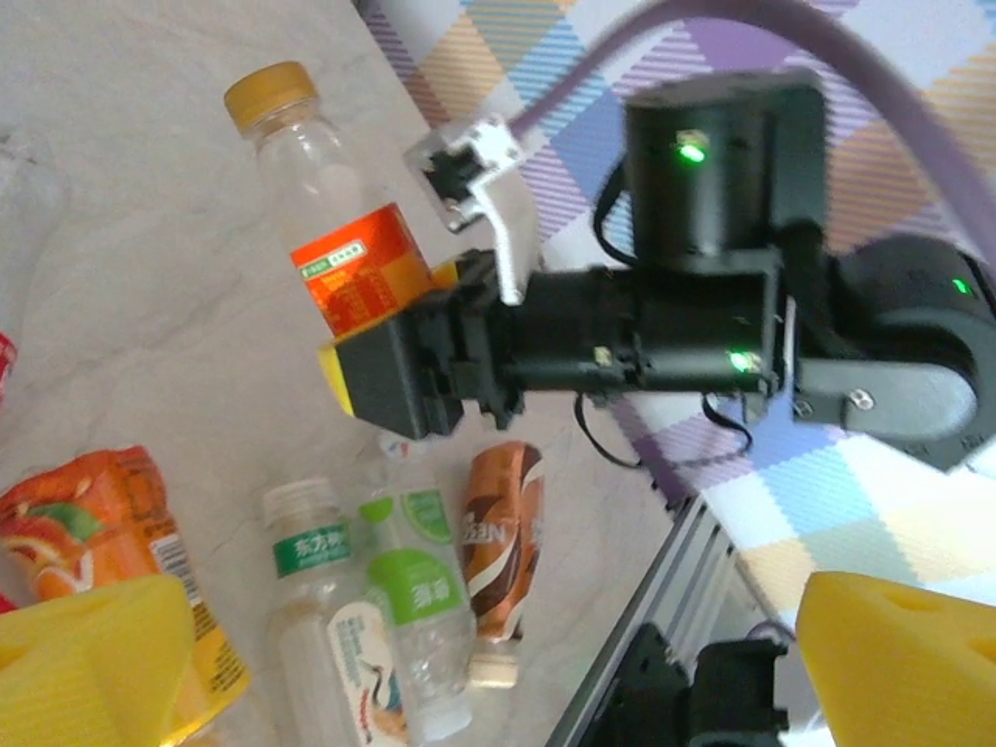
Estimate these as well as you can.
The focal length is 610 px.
lateral delta fingertips to the orange juice bottle at (347, 240)
A. right: 2.5 inches
B. left: 2.5 inches
B
lateral delta fingertips to the tan cap at (282, 84)
A. left: 3.6 inches
B. right: 3.6 inches
A
Distance the end effector must still advance to draw level with the tan cap at (282, 84)?
A. 9.1 inches
B. 41.7 inches
C. 19.5 inches
A
